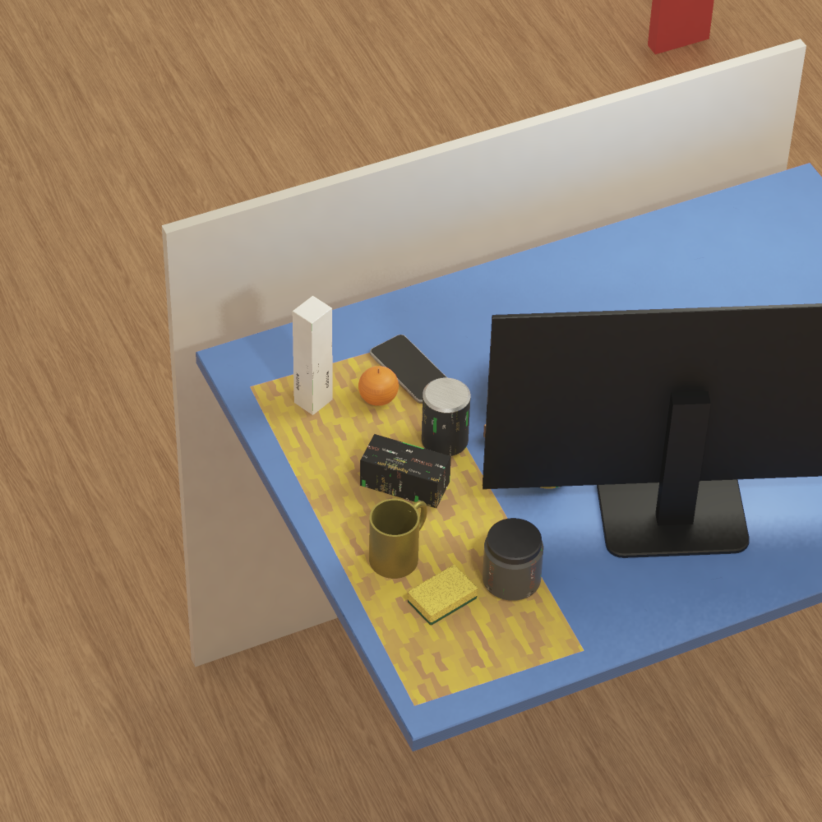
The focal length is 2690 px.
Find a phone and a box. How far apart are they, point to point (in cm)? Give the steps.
Phone: pixel (407, 365), depth ~ 433.1 cm
Box: pixel (405, 470), depth ~ 410.7 cm
Offset in the image plane ~ 16.4 cm
Depth offset = 433.1 - 410.7 = 22.4 cm
Straight-line distance = sqrt(offset in the image plane**2 + depth offset**2) = sqrt(16.4**2 + 22.4**2) = 27.8 cm
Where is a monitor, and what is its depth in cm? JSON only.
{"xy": [657, 415], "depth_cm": 396.3}
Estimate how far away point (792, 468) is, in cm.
407.0
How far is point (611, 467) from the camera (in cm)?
404.1
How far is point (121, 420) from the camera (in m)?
5.506
